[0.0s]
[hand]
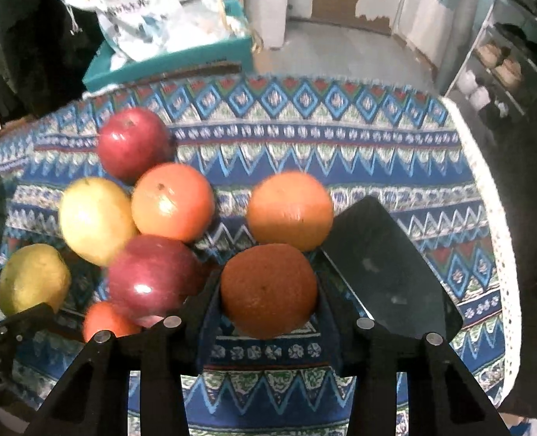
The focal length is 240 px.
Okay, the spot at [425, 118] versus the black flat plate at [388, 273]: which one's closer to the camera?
the black flat plate at [388, 273]
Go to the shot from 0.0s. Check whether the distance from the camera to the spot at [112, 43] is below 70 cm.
yes
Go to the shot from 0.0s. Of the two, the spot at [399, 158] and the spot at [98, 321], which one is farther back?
the spot at [399, 158]
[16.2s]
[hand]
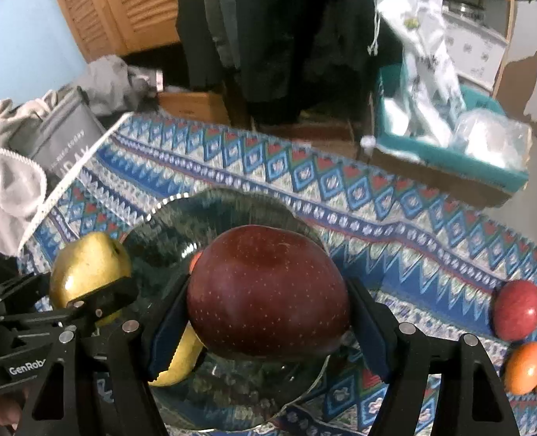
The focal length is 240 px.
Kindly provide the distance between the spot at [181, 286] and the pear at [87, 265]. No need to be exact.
8 cm
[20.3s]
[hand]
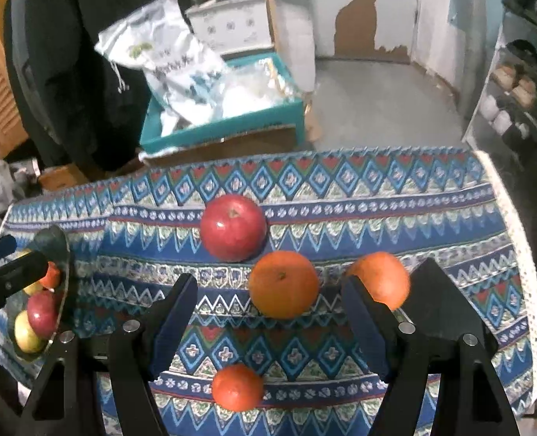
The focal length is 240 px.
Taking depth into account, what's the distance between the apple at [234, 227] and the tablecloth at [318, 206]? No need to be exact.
11 cm
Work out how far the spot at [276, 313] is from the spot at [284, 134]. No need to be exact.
39 cm
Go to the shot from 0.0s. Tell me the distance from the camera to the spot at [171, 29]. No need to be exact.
34 cm
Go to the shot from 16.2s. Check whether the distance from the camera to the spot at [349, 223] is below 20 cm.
no
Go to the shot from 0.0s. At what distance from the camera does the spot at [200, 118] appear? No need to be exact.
24 cm
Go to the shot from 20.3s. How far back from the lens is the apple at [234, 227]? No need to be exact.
23 cm
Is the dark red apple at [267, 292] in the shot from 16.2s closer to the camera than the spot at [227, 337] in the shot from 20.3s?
yes
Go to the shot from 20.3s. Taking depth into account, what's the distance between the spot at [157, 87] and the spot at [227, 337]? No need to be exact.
50 cm
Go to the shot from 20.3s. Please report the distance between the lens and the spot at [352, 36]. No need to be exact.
113 cm
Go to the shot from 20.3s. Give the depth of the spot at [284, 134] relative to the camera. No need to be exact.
49 cm
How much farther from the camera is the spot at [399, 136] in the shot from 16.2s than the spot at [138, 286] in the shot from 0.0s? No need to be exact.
22 cm
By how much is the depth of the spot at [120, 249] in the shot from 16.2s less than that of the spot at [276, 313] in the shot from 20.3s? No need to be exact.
5 cm
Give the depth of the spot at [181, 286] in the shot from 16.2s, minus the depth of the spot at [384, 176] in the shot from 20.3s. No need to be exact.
-19 cm
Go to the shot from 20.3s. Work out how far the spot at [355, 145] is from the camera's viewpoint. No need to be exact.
84 cm
